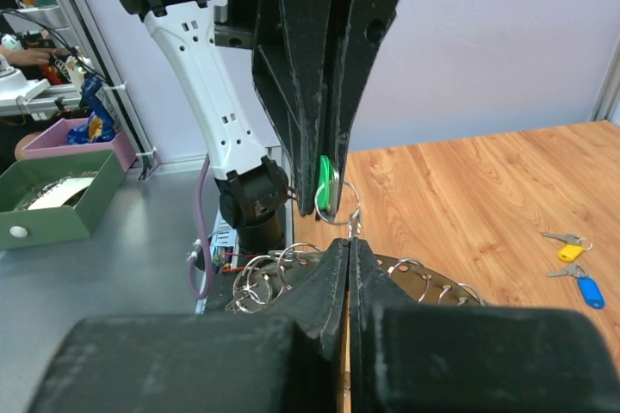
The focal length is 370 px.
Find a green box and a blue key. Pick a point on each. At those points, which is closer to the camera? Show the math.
Green box: at (59, 224), depth ~ 57.9 cm
Blue key: at (587, 284), depth ~ 47.3 cm
Depths: 47.3 < 57.9
Answer: blue key
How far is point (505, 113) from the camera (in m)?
0.826
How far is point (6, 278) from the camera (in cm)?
54.7
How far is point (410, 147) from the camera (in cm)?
77.8
